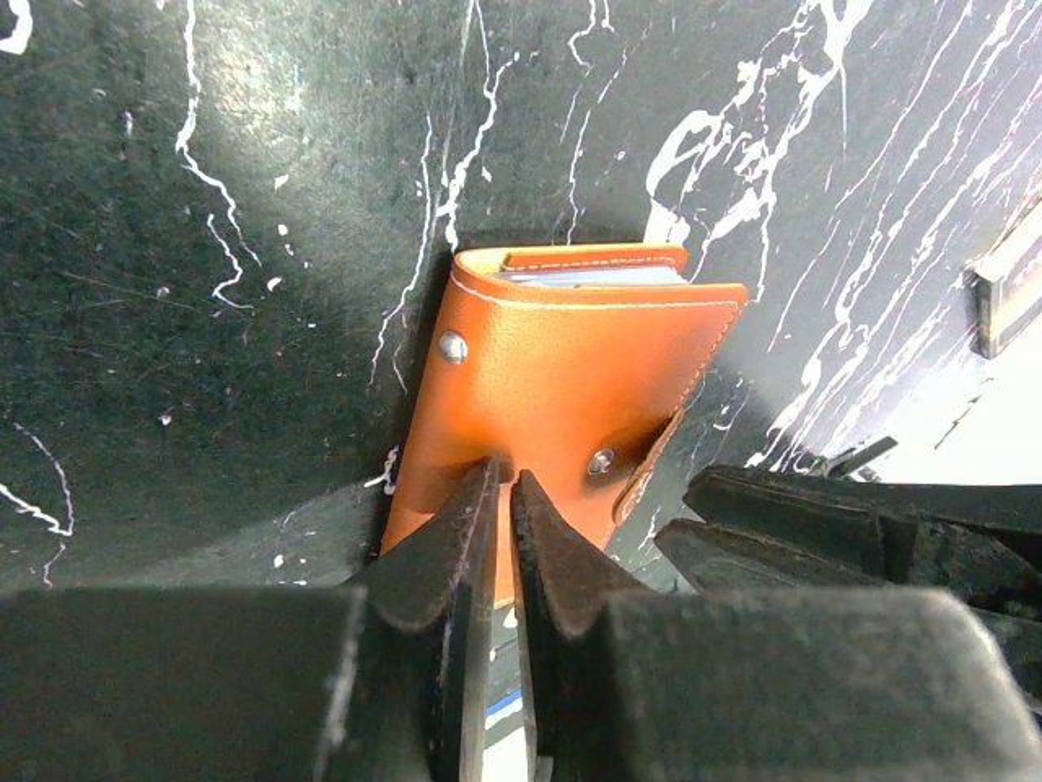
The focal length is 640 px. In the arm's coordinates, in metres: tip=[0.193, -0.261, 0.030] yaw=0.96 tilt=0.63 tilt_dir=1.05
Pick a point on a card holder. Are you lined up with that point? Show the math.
Card holder: pixel (565, 383)
Going straight down, the gripper lands at: (465, 435)
Error right in the image ≈ 0.016 m
Error up in the image ≈ 0.023 m
Image right, in the arm's axes = (cos(yaw), sin(yaw)) = (cos(0.96), sin(0.96)) = (0.574, 0.819)
Image up, in the arm's axes = (-sin(yaw), cos(yaw)) = (-0.819, 0.574)
Move = error right * image right + error up * image up = 0.016 * (0.574, 0.819) + 0.023 * (-0.819, 0.574) = (-0.010, 0.026) m
Goal = tip + move = (0.193, -0.261) + (-0.010, 0.026) = (0.183, -0.235) m
Distance to move = sqrt((-0.010)^2 + 0.026^2) = 0.028 m
Lined up (within 0.02 m)? 0.028 >= 0.02, so no
